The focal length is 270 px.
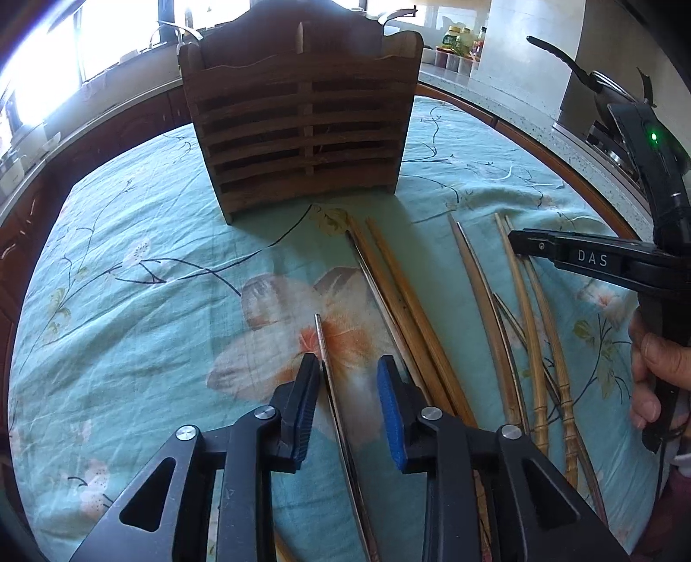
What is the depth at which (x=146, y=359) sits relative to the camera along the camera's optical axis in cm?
12.9

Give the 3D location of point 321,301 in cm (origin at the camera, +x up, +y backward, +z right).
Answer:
(-0.4, -16.2, -1.7)

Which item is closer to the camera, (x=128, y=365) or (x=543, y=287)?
(x=128, y=365)

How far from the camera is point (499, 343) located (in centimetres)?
14.9

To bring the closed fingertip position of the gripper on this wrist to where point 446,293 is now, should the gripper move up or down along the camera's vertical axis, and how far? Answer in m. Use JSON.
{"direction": "up", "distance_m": 0.036}

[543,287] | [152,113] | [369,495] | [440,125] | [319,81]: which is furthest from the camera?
[152,113]

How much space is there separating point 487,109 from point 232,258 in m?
0.584

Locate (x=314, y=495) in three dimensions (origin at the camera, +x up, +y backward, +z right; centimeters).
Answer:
(-9.5, -10.1, -1.6)

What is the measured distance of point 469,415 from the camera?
4.79 inches

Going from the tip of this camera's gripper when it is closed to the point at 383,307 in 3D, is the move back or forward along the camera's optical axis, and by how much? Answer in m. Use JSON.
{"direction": "forward", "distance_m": 0.029}

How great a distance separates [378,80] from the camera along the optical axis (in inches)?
5.46

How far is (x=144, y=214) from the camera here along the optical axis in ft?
0.675

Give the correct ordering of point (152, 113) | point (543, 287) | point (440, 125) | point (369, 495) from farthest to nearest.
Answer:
point (152, 113) > point (440, 125) > point (543, 287) > point (369, 495)

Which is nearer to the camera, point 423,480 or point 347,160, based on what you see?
point 423,480

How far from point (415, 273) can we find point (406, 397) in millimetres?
109

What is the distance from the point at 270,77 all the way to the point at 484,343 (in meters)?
0.213

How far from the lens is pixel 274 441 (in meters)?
0.068

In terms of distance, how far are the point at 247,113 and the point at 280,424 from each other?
17.3 centimetres

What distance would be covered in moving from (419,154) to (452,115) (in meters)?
0.263

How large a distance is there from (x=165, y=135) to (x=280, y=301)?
17.79 inches

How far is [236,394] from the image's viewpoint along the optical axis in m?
0.126

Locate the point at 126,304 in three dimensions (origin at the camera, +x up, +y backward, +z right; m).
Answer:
(-0.007, -0.147, -0.164)

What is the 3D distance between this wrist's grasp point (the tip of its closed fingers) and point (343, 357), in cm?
1.2

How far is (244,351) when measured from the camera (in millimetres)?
141

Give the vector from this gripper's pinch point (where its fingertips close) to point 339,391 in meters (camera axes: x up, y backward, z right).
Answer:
(-0.015, -0.001, -0.004)

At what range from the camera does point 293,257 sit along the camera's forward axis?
18.0 centimetres
